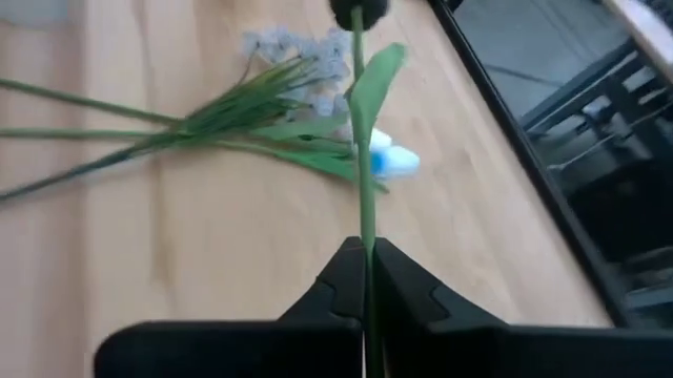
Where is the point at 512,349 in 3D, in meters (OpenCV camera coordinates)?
(0.018, 0.017, 0.036)

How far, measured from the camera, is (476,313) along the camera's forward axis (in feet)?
0.203

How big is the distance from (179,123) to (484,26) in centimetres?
345.8

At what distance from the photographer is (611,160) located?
2361 millimetres

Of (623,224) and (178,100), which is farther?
(623,224)

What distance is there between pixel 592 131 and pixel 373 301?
10.019ft

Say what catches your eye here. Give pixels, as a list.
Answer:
- dark-budded flower [358,14]

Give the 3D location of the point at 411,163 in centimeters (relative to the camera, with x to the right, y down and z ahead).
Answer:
(6.9, -2.6, 32.1)

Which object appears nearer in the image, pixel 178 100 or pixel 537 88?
pixel 178 100

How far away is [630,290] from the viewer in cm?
206.3

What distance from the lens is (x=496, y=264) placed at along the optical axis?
387 mm

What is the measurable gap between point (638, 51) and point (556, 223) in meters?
1.765

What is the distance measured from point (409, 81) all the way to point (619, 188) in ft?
7.249

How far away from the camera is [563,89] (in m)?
2.029

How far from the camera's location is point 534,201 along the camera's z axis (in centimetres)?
48.7

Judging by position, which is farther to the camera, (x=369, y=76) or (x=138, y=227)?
(x=138, y=227)

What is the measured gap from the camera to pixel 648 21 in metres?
1.723

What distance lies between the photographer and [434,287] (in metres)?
0.072
